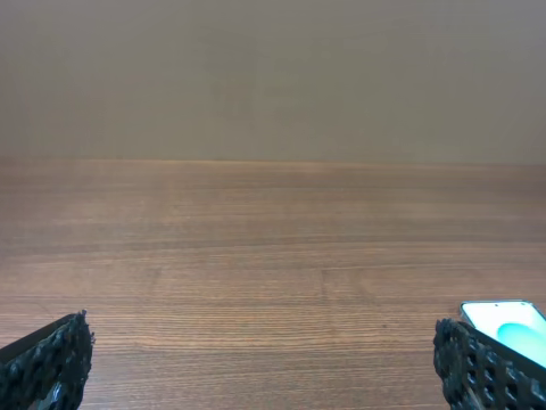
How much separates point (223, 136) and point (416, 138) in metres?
0.326

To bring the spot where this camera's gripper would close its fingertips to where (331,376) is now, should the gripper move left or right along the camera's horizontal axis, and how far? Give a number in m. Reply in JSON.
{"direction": "right", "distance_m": 0.046}

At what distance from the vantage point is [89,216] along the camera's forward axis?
457 millimetres

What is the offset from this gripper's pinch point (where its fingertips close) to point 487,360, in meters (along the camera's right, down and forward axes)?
(0.047, -0.001, -0.017)

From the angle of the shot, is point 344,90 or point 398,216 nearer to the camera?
point 398,216

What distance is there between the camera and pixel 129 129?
591 millimetres

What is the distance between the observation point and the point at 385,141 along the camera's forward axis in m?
0.627

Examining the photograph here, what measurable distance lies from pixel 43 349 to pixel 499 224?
0.529 m

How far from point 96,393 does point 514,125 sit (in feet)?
2.308

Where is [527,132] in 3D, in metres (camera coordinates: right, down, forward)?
(0.439, -0.125, 0.632)

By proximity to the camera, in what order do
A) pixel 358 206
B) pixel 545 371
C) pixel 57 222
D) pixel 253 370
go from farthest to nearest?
pixel 358 206 > pixel 57 222 > pixel 253 370 > pixel 545 371

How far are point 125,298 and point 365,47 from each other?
47.1 cm

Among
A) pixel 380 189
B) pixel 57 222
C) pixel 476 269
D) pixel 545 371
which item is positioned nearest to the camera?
pixel 545 371

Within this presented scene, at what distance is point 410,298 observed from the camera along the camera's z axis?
35.4cm

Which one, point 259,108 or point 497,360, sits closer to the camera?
point 497,360

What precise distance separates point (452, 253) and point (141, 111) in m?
0.485

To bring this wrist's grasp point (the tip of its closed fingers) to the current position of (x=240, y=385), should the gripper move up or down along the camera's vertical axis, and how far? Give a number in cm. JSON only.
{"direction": "down", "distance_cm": 9.8}

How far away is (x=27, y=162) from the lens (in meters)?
0.589

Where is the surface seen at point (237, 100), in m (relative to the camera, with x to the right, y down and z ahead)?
(-0.056, -0.163, 0.578)

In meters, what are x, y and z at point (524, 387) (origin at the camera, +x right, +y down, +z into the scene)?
(0.046, 0.034, 0.067)

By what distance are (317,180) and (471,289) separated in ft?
0.886

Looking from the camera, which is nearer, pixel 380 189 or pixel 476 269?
pixel 476 269

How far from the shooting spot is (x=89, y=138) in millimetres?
595

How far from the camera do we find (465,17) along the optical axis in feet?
1.753

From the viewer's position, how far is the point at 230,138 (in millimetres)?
608

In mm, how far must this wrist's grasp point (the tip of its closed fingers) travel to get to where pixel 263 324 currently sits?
235

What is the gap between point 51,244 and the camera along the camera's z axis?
405 mm
